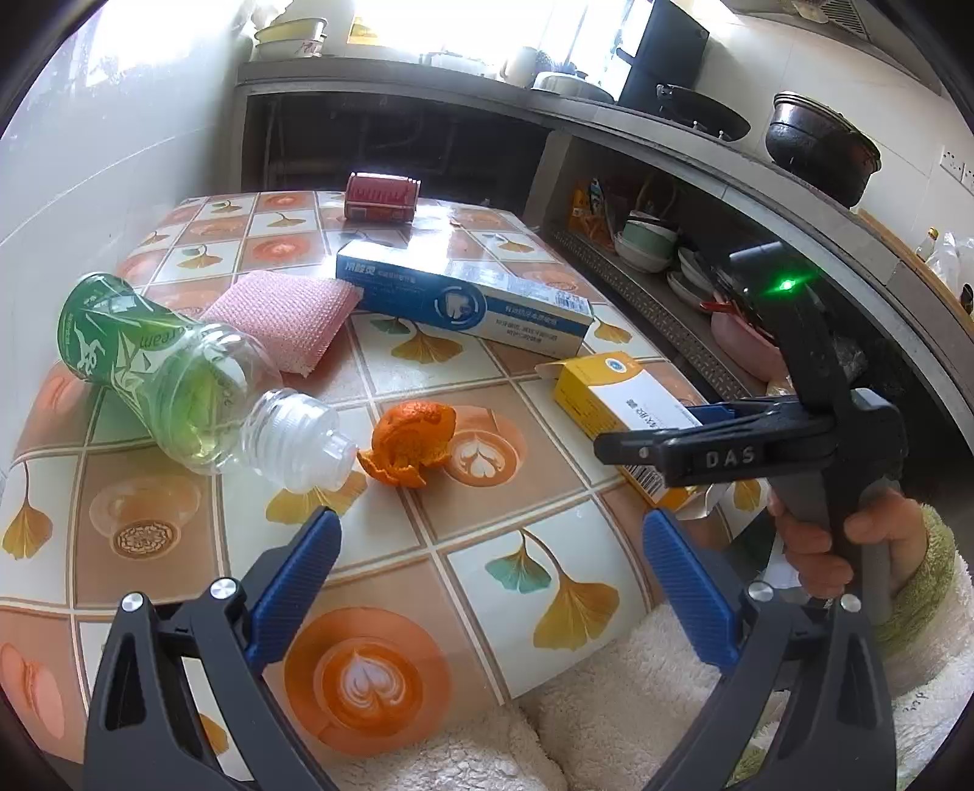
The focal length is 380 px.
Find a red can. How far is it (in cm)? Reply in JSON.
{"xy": [382, 196], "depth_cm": 38.8}
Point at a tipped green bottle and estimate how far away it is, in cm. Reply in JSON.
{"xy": [177, 381], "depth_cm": 11.0}
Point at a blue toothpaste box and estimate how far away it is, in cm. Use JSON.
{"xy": [469, 302], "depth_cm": 26.6}
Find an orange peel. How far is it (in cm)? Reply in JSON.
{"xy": [411, 442], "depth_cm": 17.7}
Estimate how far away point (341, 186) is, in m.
1.215
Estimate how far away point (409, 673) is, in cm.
12.1
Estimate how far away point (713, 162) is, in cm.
49.6
